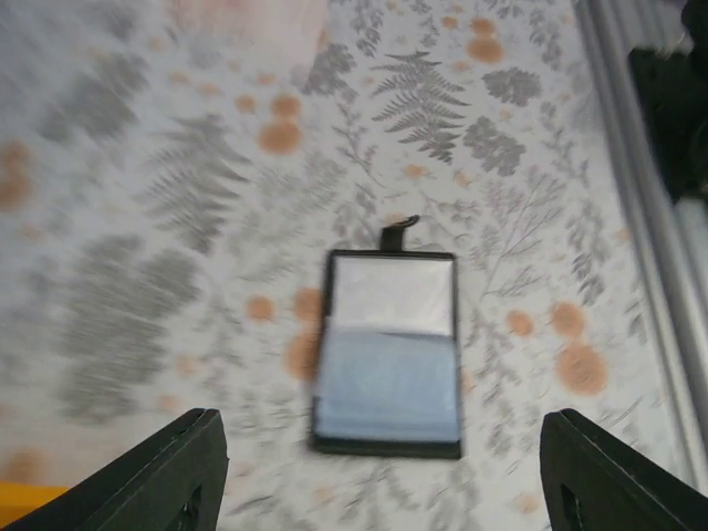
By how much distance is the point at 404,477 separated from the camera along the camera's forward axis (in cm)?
31.8

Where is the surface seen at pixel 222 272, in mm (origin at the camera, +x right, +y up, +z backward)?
(-104, -6, -389)

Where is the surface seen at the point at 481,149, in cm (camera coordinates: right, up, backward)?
(12.3, 11.1, -45.2)

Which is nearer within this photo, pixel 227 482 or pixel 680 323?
pixel 227 482

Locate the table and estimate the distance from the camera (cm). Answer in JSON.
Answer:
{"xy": [127, 278], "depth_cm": 38.6}

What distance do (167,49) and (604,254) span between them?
479mm

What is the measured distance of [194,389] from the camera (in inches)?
13.59

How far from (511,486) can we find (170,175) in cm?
37.2

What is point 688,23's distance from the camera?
39.4 cm

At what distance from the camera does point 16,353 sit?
0.357 m

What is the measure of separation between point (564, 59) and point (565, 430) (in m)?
0.538

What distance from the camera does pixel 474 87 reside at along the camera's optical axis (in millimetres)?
491

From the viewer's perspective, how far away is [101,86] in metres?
0.484

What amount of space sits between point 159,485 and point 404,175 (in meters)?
0.390

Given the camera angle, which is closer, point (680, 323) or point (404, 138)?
point (680, 323)

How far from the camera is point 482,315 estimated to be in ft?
1.223

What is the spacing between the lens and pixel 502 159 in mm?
446

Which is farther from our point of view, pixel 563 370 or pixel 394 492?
pixel 563 370
